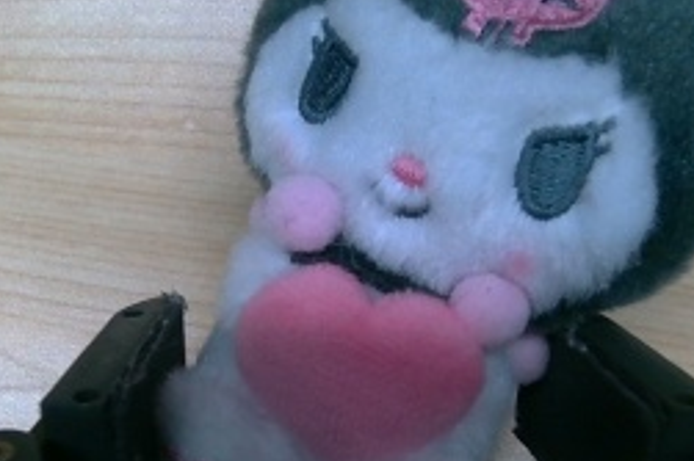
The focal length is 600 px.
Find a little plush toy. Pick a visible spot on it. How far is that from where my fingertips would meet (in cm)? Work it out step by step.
Where the fingertips would meet: at (350, 352), depth ~ 11.2 cm
Little plush toy: at (501, 131), depth ~ 7.5 cm
Forward = object depth - fingertip depth = 7.5 - 11.2 = -3.7 cm
Right of the fingertips ~ 1.6 cm
Down from the fingertips ~ -3.0 cm
Total distance = sqrt(forward**2 + right**2 + down**2) = sqrt((-3.7)**2 + 1.6**2 + (-3.0)**2) = 5.0 cm
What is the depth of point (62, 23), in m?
0.119
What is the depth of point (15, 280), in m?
0.125
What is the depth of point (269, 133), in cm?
7.6
